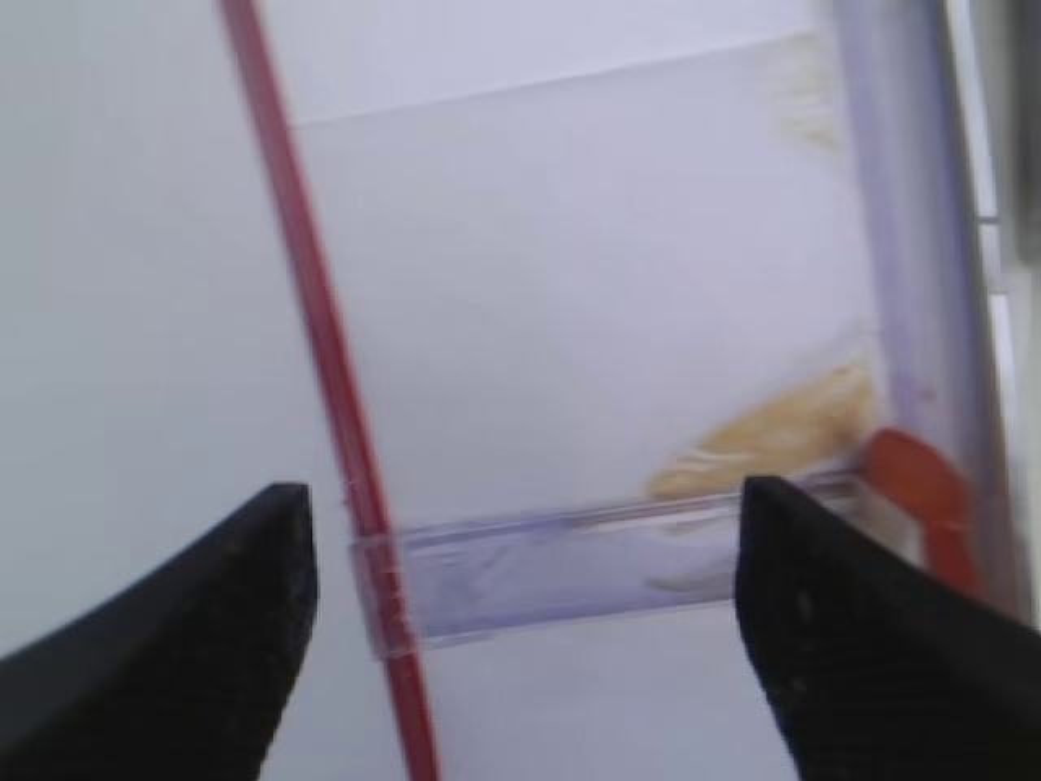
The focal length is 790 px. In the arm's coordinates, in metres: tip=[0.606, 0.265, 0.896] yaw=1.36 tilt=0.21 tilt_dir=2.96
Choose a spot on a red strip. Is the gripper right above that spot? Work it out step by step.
Red strip: pixel (360, 471)
Where the gripper would land: (524, 382)
Offset right in the image ≈ -0.051 m
Offset up in the image ≈ -0.028 m
Image right, in the arm's axes = (cos(yaw), sin(yaw)) = (cos(1.36), sin(1.36)) = (0.209, 0.978)
Image up, in the arm's axes = (-sin(yaw), cos(yaw)) = (-0.978, 0.209)
Move = offset right * image right + offset up * image up = -0.051 * (0.209, 0.978) + (-0.028) * (-0.978, 0.209) = (0.017, -0.056) m
New position = tip + move = (0.606, 0.265) + (0.017, -0.056) = (0.623, 0.209) m
Distance to move = sqrt(0.017^2 + (-0.056)^2) = 0.059 m
Lined up (within 0.02 m)? 0.059 >= 0.02, so no
